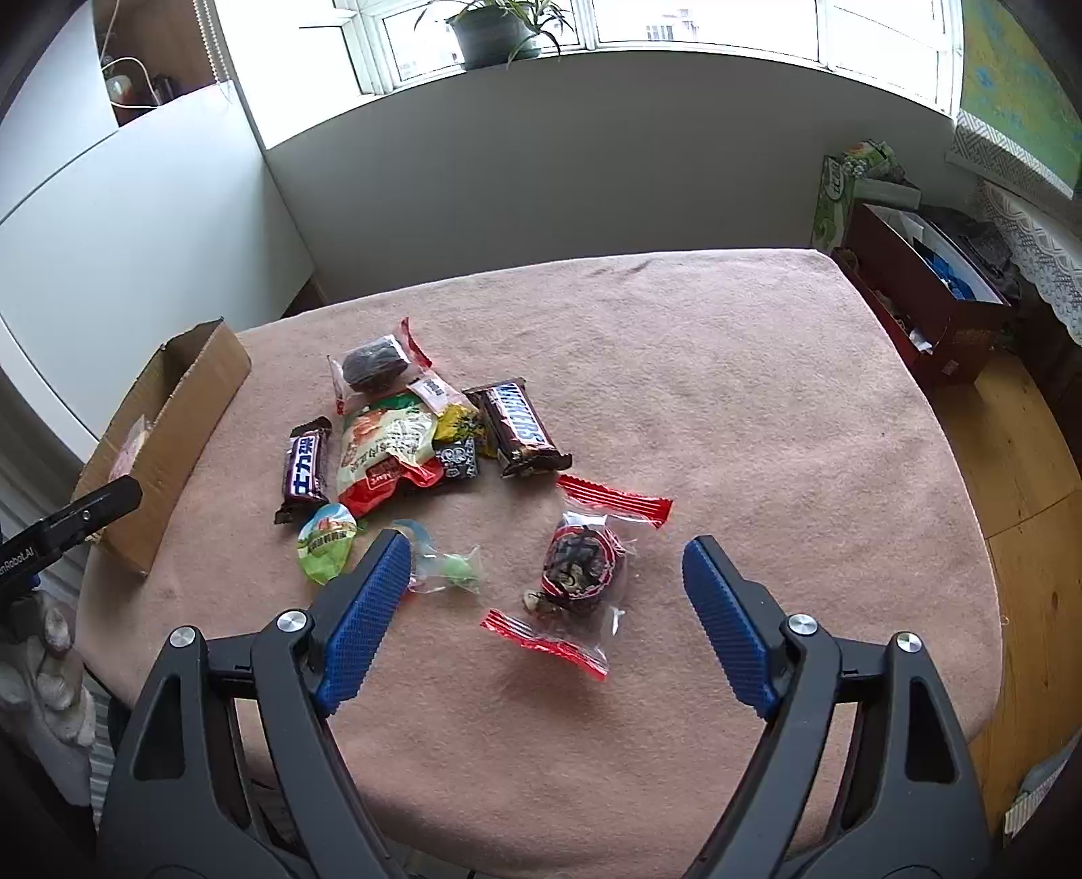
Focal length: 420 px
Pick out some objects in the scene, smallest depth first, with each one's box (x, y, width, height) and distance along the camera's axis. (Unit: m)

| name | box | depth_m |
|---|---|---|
| clear red snack package | [481, 474, 191, 206] | 0.159 |
| clear plastic candy wrapper | [392, 519, 90, 76] | 0.193 |
| brown chocolate bar | [465, 378, 107, 99] | 0.216 |
| black candy packet | [275, 417, 58, 107] | 0.230 |
| black candy packet | [433, 436, 45, 45] | 0.235 |
| red white snack bag | [337, 391, 107, 128] | 0.240 |

